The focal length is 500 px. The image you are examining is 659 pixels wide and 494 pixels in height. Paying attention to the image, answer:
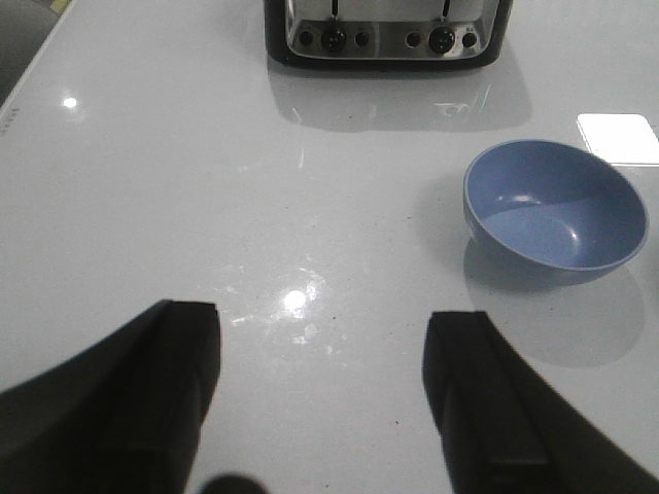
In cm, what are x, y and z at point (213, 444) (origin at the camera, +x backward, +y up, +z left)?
(-32.3, -14.0, 7.4)

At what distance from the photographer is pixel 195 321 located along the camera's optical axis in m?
0.105

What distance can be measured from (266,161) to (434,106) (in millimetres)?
197

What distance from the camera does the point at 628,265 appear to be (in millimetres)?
419

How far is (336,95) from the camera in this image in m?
0.563

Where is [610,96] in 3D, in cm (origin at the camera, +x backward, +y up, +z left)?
(-56.7, 14.2, -31.1)

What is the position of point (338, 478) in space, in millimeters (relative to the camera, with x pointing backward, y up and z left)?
(-312, -156, -5)

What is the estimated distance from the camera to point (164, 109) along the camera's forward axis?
54.2 cm

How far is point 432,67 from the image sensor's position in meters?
0.568

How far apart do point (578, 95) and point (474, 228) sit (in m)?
0.285

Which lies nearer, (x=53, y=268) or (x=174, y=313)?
(x=174, y=313)

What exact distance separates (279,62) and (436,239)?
288 millimetres

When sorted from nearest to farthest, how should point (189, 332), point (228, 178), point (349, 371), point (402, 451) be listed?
point (189, 332) < point (402, 451) < point (349, 371) < point (228, 178)

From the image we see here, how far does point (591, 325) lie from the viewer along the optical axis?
1.251ft

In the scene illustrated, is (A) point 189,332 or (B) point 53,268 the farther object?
(B) point 53,268

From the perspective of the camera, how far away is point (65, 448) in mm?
68

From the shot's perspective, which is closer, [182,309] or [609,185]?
[182,309]

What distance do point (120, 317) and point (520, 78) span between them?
1.611 ft

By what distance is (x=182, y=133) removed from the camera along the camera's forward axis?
1.698 feet

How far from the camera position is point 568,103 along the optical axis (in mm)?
558

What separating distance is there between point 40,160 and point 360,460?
401mm

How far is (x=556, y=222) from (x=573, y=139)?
130 mm

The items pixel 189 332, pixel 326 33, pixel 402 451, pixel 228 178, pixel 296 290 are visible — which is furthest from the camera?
pixel 326 33
